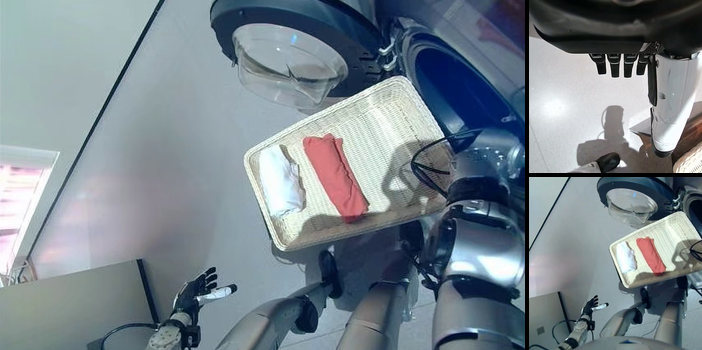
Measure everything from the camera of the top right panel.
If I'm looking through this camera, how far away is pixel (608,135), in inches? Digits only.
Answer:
21.7
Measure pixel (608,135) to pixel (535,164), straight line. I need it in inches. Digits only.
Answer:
13.1
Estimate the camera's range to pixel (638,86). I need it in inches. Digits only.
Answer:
23.9
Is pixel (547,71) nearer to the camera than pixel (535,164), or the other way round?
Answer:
pixel (535,164)
